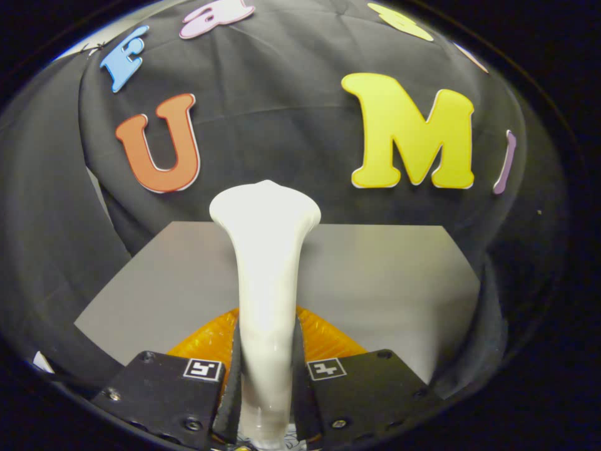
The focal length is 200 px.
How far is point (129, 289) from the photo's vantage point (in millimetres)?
169

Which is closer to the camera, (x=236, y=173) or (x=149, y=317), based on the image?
(x=149, y=317)

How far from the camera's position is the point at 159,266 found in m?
0.213

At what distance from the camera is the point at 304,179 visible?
17.79 inches

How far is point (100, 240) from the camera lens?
1.365 feet

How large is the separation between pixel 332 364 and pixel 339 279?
0.139 meters

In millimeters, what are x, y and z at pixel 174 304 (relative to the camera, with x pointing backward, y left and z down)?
(-160, 124, 93)

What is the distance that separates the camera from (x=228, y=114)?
36.2 centimetres

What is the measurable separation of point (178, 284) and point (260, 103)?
16.44 inches

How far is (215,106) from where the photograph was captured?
34.7 cm

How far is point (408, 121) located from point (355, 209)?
0.279m

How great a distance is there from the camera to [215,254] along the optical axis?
0.776 ft

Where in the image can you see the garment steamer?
(264, 275)

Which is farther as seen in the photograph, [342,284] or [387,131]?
[387,131]

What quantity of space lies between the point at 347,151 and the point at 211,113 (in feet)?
1.054

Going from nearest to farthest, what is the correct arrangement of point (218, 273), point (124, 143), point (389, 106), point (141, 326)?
point (141, 326)
point (218, 273)
point (389, 106)
point (124, 143)

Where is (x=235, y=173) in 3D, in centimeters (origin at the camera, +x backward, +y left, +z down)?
(-44.4, 15.1, -14.3)

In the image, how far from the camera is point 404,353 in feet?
0.366
